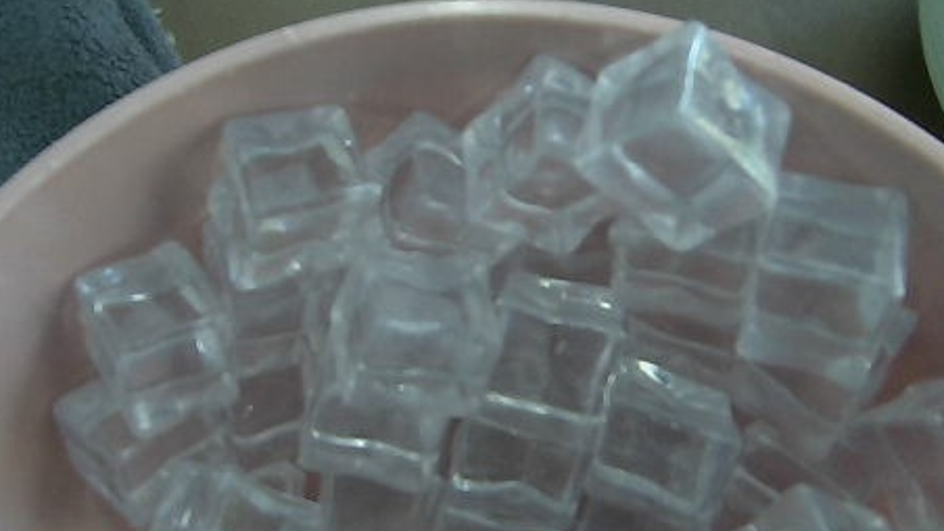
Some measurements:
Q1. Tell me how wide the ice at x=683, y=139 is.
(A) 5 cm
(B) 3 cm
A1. B

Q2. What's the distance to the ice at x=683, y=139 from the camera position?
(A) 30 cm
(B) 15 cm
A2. B

